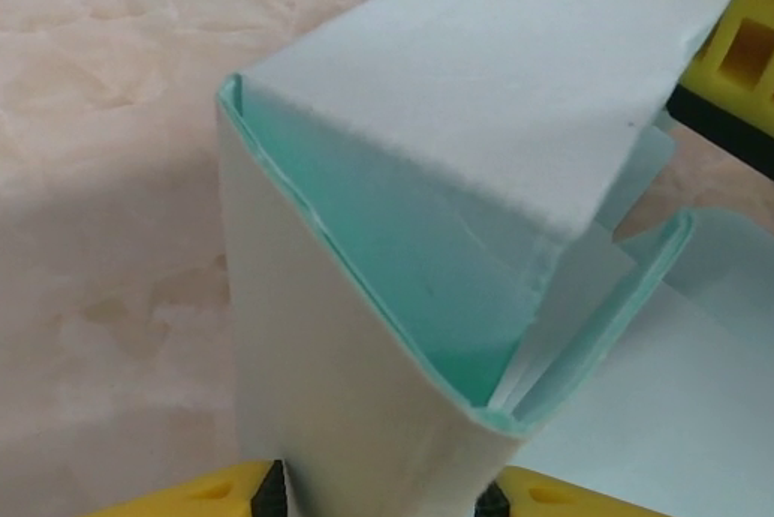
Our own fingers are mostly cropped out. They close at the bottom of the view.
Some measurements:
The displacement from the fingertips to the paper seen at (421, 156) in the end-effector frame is 0.4 cm right, 5.8 cm up and 1.5 cm back.
